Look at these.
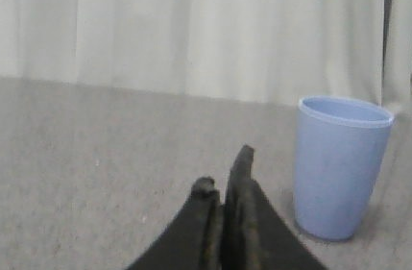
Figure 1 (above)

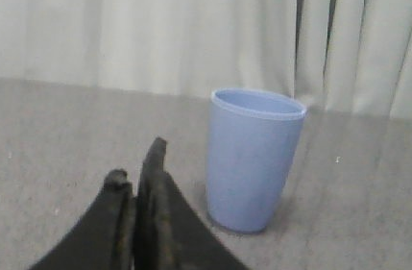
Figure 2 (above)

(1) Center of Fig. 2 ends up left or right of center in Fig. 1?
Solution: right
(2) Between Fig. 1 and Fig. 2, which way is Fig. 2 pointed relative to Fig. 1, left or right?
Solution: right
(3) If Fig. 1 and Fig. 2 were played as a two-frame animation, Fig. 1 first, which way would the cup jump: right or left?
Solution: left
